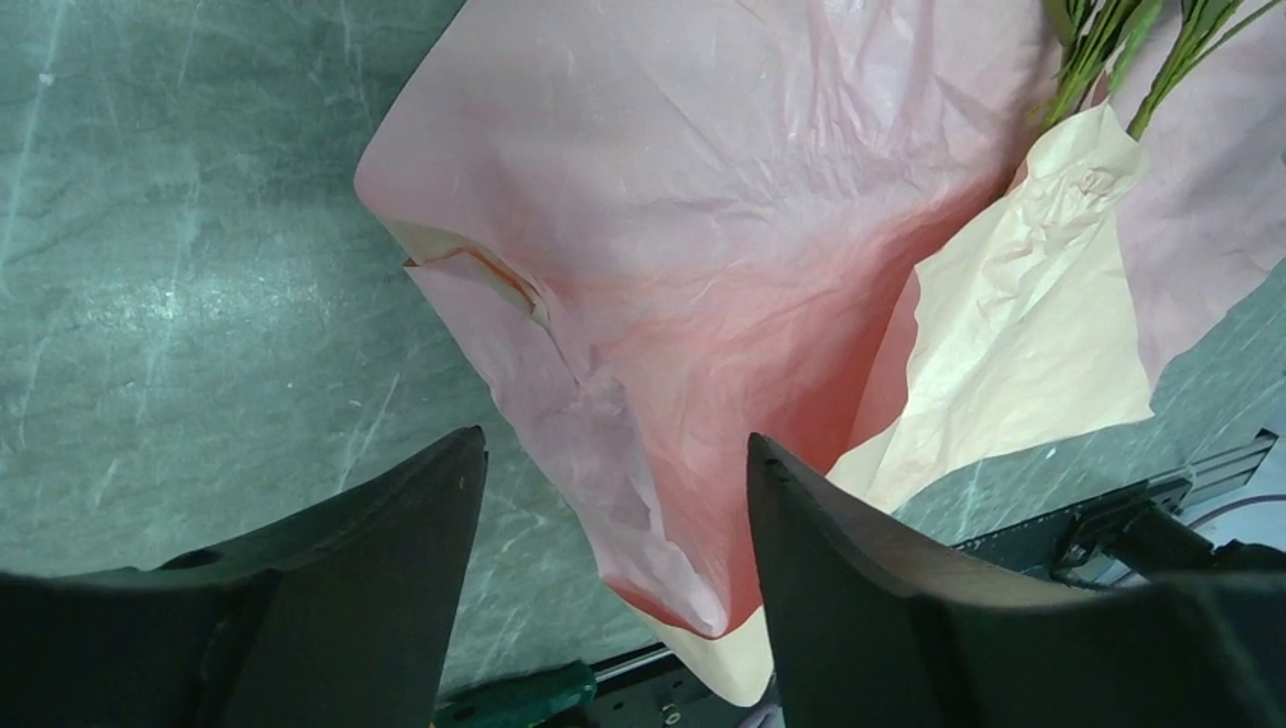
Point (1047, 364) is 1.7 centimeters above the table.
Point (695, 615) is 9.1 centimeters above the table.
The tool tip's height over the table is 10.6 centimeters.
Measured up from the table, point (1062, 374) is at 1.9 centimeters.
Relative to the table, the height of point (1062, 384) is 1.9 centimeters.
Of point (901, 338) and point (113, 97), point (901, 338) is higher.
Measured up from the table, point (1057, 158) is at 3.0 centimeters.
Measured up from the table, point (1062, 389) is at 1.9 centimeters.
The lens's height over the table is 21.4 centimeters.
